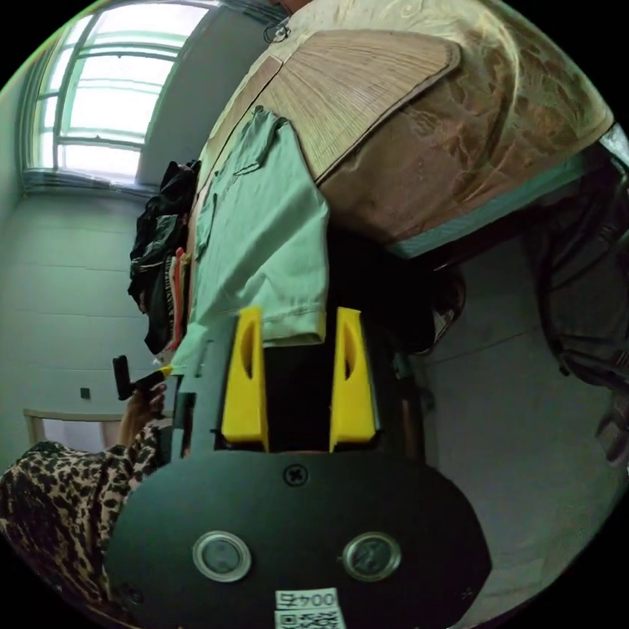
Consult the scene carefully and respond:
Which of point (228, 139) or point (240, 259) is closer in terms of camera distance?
point (240, 259)

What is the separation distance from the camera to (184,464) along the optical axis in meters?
0.04

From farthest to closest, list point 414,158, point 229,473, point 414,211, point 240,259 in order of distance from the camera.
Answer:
1. point 240,259
2. point 414,211
3. point 414,158
4. point 229,473

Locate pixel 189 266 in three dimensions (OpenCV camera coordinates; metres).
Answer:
(-0.571, -0.226, 0.832)

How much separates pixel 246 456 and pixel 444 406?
759 mm

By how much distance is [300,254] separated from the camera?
0.681 ft

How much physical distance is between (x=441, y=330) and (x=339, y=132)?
0.57m

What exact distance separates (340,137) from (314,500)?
1.018 ft

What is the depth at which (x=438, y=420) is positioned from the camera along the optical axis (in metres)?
0.59

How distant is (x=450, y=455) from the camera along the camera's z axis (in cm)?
52.5

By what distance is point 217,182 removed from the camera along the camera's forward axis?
0.63m

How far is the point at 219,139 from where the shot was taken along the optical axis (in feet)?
2.68

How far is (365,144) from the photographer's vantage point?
17.9 cm

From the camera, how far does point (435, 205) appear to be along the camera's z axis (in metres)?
0.21

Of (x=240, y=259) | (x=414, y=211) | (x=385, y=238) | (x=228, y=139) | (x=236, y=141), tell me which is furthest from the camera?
(x=228, y=139)

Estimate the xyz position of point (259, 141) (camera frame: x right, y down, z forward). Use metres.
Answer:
(-0.131, -0.434, 0.404)

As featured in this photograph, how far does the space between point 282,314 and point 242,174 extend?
0.47m

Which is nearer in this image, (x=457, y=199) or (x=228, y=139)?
(x=457, y=199)

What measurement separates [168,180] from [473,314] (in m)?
1.90

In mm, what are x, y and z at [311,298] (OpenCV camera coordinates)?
(-2, -13, 172)

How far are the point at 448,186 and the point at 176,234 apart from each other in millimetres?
1277

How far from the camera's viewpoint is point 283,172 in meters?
0.29

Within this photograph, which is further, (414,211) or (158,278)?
(158,278)
